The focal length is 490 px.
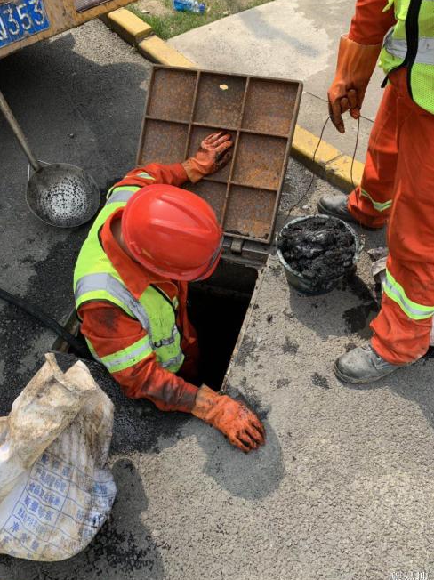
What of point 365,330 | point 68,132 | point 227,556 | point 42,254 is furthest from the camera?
point 68,132

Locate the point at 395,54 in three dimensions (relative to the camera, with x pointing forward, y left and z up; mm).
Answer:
(2290, -831, 1096)

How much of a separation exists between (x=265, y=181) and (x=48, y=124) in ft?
7.79

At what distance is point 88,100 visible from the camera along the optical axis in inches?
187

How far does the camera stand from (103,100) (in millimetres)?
4758

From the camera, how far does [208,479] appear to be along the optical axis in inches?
103

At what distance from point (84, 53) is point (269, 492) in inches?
189

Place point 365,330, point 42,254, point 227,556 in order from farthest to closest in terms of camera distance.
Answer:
point 42,254 > point 365,330 > point 227,556

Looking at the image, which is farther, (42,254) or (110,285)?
(42,254)

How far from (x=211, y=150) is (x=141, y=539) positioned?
94.8 inches

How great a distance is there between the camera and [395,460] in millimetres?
2635

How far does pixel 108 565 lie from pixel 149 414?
31.0 inches

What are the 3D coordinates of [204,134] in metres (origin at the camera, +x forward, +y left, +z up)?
(3.49, 0.08, 1.10)

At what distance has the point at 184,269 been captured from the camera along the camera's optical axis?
8.09ft

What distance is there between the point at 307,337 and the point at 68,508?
1656 millimetres

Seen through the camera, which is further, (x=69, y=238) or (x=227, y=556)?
(x=69, y=238)

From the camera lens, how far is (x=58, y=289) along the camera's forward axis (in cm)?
356

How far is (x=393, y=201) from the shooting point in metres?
2.57

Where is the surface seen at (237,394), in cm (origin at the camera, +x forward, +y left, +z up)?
(286, -12, -61)

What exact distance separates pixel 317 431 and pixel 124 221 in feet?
5.09

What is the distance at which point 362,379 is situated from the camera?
2.83 m

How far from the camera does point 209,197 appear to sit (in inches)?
137

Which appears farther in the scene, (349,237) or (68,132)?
(68,132)
